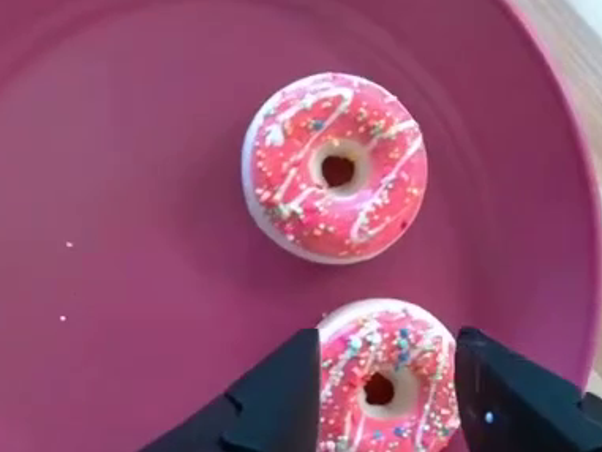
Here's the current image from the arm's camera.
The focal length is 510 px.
Should the gripper go up or down in the onboard camera view so it's aimed squarely at the pink donut at pixel (380, 389)? -> Down.
What depth would a depth sensor at the camera report for the pink donut at pixel (380, 389)? No need to be exact. -> 14 centimeters.
